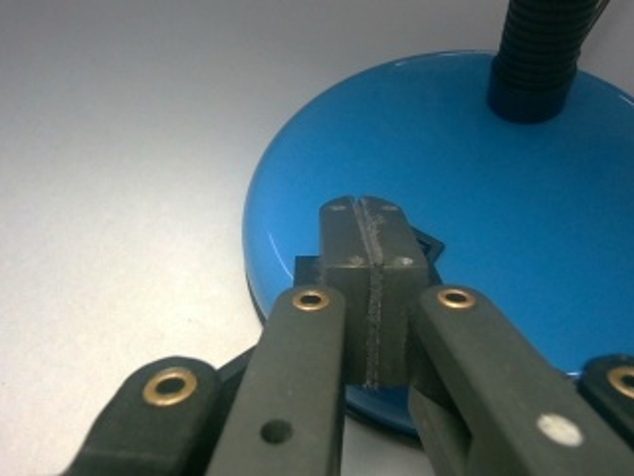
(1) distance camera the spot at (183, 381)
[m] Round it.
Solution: 0.06 m
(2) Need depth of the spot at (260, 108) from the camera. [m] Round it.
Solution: 0.20 m
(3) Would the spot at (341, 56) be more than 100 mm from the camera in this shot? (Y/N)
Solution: Y
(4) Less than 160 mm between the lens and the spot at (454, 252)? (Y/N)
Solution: Y
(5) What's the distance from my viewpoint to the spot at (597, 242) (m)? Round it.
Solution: 0.11 m
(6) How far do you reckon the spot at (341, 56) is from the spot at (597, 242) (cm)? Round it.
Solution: 15 cm
